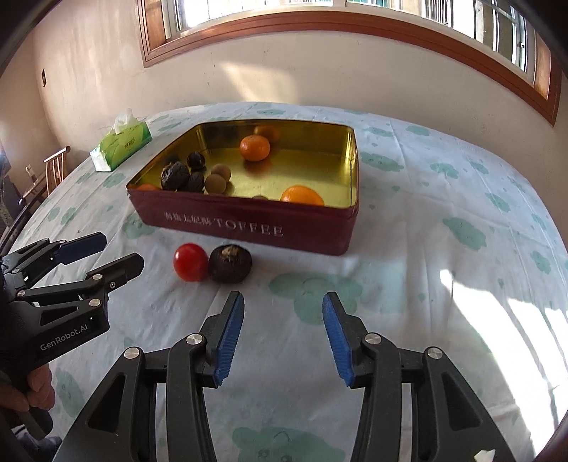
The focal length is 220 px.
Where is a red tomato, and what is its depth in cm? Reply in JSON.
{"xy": [191, 262], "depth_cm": 15.6}
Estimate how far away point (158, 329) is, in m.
0.142
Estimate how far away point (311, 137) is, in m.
0.276
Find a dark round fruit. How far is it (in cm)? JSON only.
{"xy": [230, 264], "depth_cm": 15.8}
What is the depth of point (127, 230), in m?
0.217
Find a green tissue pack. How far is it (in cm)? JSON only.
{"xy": [121, 142], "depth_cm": 33.3}
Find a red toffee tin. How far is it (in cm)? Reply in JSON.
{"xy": [249, 227], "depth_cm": 17.9}
